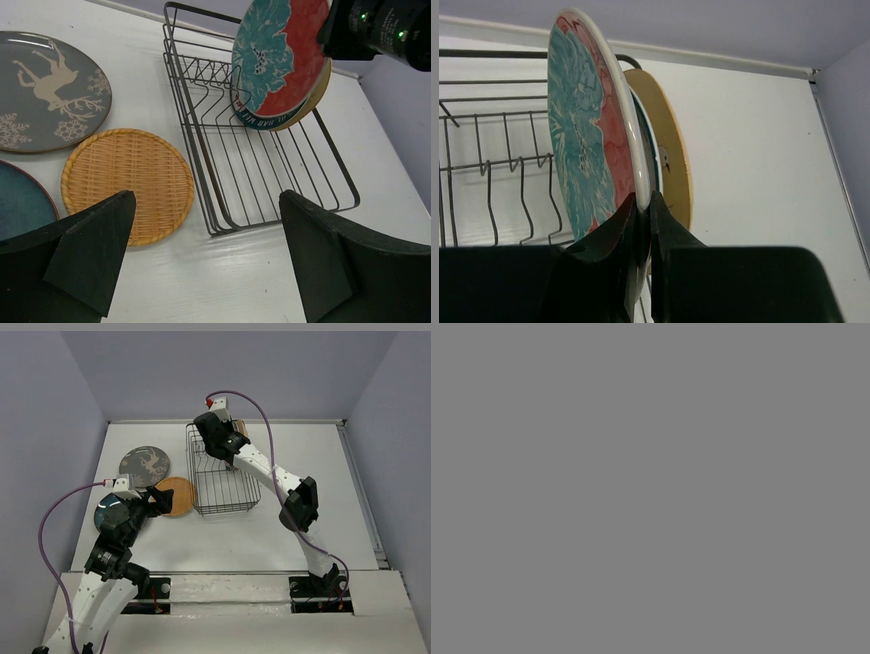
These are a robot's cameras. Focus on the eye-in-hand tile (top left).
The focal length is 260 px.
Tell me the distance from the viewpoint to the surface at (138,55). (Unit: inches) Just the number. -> 20.0
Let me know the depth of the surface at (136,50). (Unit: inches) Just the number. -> 20.2
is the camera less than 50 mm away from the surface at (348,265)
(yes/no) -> No
